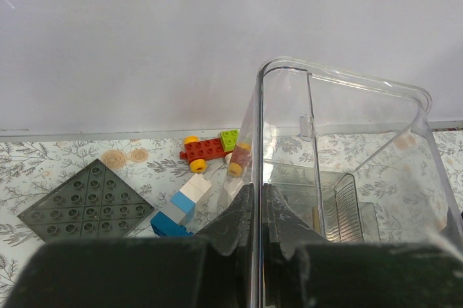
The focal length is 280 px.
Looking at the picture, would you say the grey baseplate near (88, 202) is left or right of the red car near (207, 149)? Left
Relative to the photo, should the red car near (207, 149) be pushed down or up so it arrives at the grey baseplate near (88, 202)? Down
